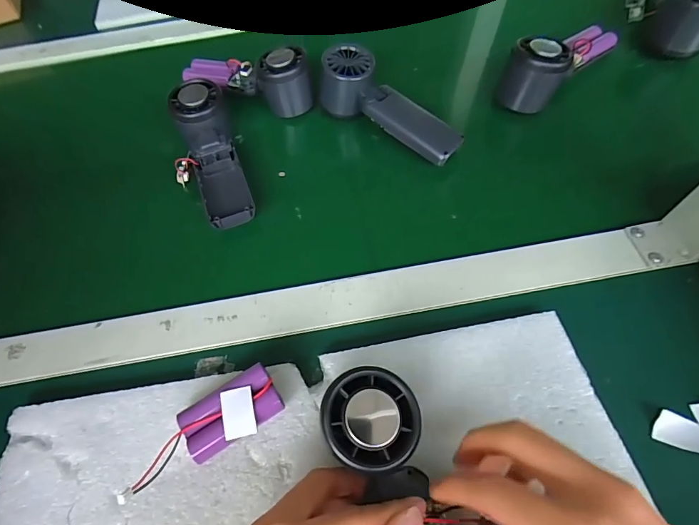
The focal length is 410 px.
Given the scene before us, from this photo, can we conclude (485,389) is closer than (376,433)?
No

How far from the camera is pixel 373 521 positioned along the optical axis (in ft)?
0.668

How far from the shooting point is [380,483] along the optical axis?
23.5 cm

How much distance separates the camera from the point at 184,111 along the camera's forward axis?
38.4 centimetres

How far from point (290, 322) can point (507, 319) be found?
164 mm

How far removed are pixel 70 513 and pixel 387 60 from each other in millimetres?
730

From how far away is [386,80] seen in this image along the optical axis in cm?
72.5

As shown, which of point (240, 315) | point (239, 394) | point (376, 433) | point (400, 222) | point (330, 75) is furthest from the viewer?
point (400, 222)

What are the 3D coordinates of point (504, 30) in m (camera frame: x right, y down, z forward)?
(0.226, -0.344, 0.624)

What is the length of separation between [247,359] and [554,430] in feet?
0.705

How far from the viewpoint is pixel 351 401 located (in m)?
0.228

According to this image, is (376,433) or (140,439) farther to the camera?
(140,439)

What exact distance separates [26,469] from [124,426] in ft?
0.219

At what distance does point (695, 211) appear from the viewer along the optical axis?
33.4cm

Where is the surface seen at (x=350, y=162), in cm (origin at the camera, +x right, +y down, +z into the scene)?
(0.0, -12.6, 51.3)

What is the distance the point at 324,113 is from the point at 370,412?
0.341 meters

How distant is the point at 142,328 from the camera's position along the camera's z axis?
12.43 inches

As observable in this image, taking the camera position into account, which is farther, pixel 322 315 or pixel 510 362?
pixel 322 315

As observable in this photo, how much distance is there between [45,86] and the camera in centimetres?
54.0

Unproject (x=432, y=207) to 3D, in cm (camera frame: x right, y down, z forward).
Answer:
(10.7, -7.1, 54.2)

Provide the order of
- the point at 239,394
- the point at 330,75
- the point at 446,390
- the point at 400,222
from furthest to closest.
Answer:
the point at 400,222, the point at 330,75, the point at 446,390, the point at 239,394

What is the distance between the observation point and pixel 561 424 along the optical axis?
274 millimetres

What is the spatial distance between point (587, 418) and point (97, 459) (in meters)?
0.323
